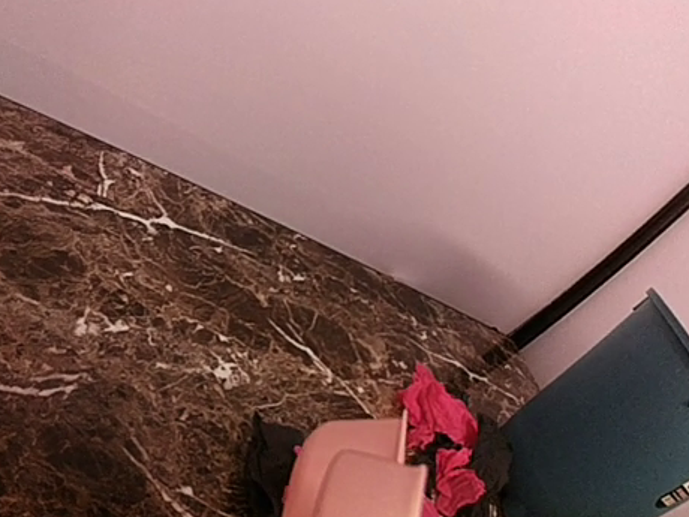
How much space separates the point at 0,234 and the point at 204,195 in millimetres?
254

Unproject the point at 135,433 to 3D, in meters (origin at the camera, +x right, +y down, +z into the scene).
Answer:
(-0.128, 0.106, 0.284)

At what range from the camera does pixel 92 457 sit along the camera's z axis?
25.0 centimetres

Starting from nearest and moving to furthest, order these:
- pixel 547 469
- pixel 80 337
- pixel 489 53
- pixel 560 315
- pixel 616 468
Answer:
pixel 80 337, pixel 616 468, pixel 547 469, pixel 489 53, pixel 560 315

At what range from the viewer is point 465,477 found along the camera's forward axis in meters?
0.459

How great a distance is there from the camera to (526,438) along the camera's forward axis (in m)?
0.521

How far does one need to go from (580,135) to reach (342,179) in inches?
14.62

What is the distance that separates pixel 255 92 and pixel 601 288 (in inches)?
31.06

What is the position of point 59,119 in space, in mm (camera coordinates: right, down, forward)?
(-290, -147, 458)

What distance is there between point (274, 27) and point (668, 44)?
574 mm

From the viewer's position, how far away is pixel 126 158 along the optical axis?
1.576ft

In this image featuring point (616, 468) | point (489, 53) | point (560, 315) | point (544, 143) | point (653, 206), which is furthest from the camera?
point (560, 315)

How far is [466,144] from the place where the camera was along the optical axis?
0.655m

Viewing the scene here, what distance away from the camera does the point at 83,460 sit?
246mm

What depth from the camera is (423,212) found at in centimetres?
71.6

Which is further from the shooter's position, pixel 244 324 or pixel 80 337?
pixel 244 324

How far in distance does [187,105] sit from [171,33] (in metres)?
0.082

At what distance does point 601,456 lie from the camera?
0.444 metres

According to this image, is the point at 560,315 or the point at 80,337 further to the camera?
the point at 560,315

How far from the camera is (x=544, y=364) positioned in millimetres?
994

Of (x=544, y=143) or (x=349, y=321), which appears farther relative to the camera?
(x=544, y=143)

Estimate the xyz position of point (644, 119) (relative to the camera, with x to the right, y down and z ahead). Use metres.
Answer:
(0.480, -0.231, 0.711)

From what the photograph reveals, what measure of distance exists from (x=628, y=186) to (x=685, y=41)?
0.935 ft
